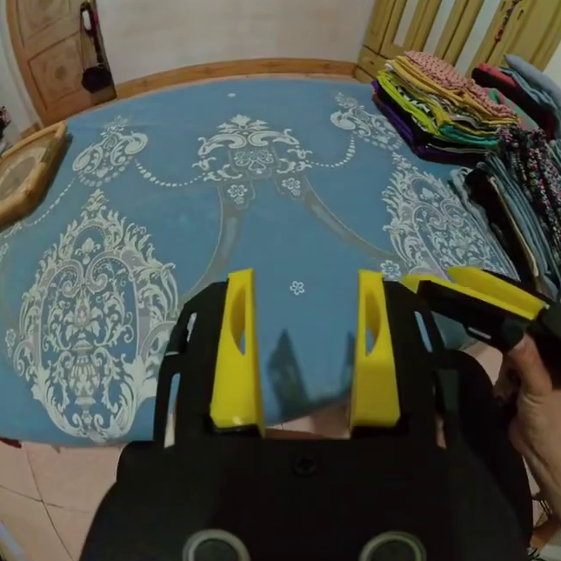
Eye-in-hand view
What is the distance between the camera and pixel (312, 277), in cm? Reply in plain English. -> The distance between the lens and pixel (312, 277) is 44.7 cm.
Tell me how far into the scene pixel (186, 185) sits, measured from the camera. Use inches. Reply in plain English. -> The z-distance from the camera to pixel (186, 185) is 21.2 in.
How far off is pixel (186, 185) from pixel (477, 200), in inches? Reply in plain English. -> A string stretched from pixel (477, 200) to pixel (186, 185) would measure 30.4 in.
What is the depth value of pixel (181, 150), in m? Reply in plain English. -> Measured from the camera, pixel (181, 150) is 0.596 m away.
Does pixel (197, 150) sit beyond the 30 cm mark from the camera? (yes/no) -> yes
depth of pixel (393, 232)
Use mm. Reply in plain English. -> From the lens, pixel (393, 232) is about 502 mm away.
